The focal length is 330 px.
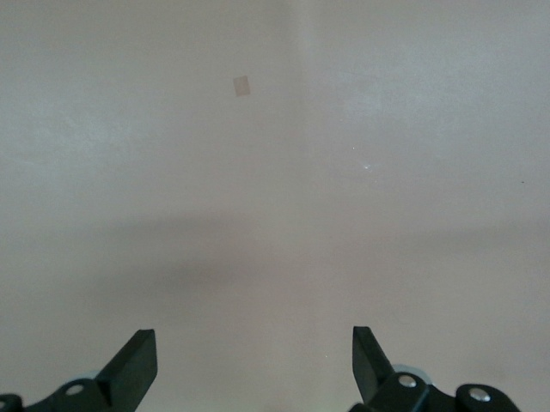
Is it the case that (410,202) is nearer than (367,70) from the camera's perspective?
No

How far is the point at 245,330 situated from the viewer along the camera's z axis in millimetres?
623

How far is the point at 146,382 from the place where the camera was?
138 millimetres

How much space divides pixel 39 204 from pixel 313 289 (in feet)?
1.670

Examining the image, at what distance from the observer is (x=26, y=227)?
23.21 inches

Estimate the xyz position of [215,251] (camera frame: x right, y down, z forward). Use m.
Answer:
(-0.111, 0.075, 0.594)

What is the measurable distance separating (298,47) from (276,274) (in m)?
0.382

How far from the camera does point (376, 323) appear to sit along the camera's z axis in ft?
2.022

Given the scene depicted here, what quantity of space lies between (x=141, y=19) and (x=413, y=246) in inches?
23.14

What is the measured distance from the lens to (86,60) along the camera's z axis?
53.3 cm

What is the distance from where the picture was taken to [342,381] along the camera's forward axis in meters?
0.641

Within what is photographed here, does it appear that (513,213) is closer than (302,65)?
No

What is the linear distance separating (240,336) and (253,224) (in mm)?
220

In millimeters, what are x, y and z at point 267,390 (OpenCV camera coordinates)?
(-19, 355, 648)

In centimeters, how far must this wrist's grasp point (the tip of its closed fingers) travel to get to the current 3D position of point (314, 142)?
43.2

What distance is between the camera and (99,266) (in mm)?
603

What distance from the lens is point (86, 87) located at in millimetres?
541

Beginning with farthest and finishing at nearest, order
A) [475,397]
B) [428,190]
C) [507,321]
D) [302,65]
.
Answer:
[507,321], [428,190], [302,65], [475,397]

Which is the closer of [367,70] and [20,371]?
[367,70]

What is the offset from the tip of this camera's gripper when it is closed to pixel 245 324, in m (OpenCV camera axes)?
(-0.050, 0.153, 0.457)

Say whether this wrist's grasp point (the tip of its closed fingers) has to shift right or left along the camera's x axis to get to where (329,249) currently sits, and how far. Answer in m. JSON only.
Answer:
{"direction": "right", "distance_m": 0.102}

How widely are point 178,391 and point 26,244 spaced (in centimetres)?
39.8

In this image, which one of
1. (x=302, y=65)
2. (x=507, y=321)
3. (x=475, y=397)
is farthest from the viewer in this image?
(x=507, y=321)

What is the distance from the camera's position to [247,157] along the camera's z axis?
560 mm

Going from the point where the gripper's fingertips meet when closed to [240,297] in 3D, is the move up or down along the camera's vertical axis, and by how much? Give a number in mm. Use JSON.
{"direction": "down", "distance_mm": 99}

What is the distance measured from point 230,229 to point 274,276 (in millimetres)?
117

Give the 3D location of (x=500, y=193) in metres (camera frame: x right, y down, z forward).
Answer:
(0.382, -0.028, 0.565)
